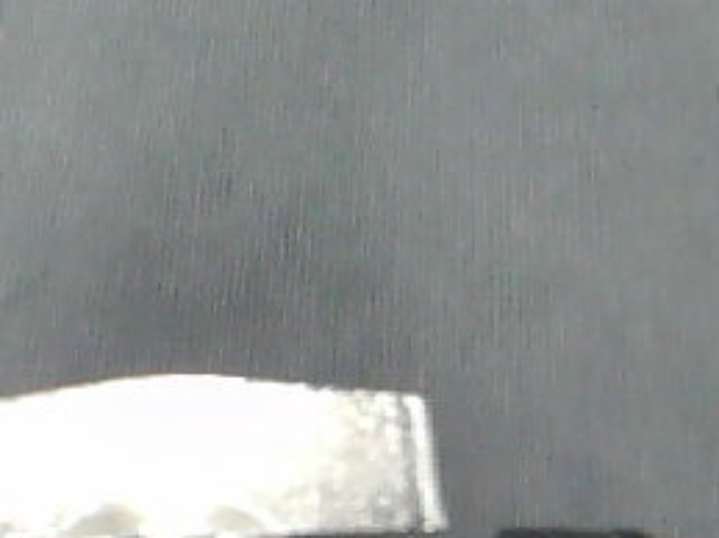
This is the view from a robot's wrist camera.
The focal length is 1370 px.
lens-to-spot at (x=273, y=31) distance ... 403 millimeters
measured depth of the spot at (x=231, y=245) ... 368 millimeters
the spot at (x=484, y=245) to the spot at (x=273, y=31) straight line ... 91 millimeters
